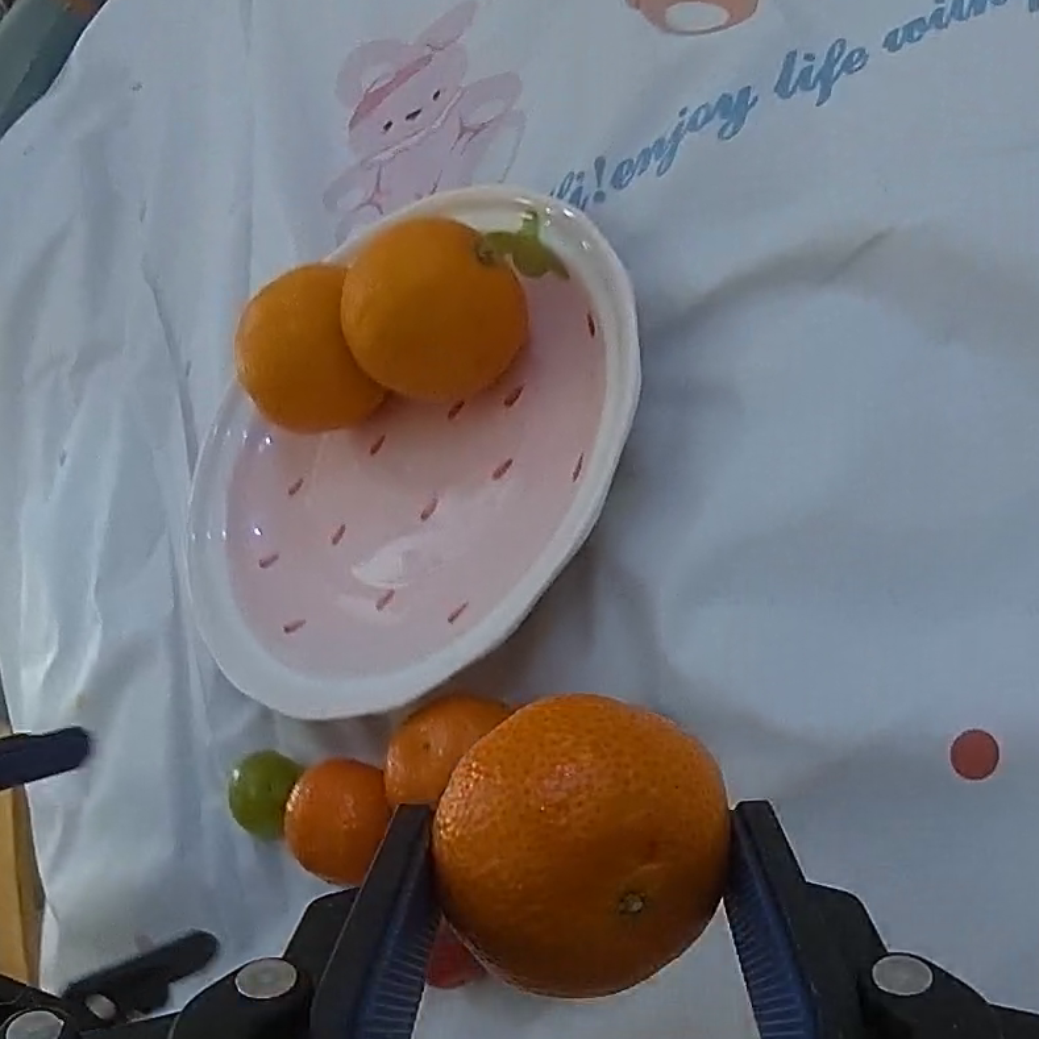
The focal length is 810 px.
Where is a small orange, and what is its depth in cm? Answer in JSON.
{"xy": [584, 822], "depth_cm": 9.7}
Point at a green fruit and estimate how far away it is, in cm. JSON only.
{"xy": [261, 780], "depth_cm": 25.8}
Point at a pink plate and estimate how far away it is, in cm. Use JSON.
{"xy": [364, 560], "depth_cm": 28.4}
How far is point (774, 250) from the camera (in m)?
0.21
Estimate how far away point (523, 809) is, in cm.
9.9
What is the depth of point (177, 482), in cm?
34.5
